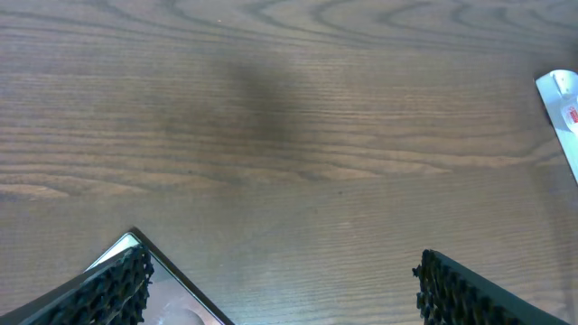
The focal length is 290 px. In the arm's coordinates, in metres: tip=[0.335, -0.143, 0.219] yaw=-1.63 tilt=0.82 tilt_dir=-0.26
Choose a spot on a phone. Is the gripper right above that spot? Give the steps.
Phone: at (179, 305)
Spot straight below the gripper: (246, 266)
Offset right in the image ≈ -0.061 m
Offset up in the image ≈ -0.036 m
Image right, in the arm's axes = (cos(yaw), sin(yaw)) = (cos(-1.63), sin(-1.63)) = (-0.059, -0.998)
Image up, in the arm's axes = (-sin(yaw), cos(yaw)) = (0.998, -0.059)
Move = offset right × image right + offset up × image up = -0.061 × (-0.059, -0.998) + (-0.036) × (0.998, -0.059) = (-0.032, 0.063) m
Target = tip + move = (0.335, -0.143) + (-0.032, 0.063) = (0.303, -0.080) m
Length of the move = √((-0.032)² + 0.063²) = 0.071 m
Lined up (within 0.02 m)? 0.071 ≥ 0.02, so no
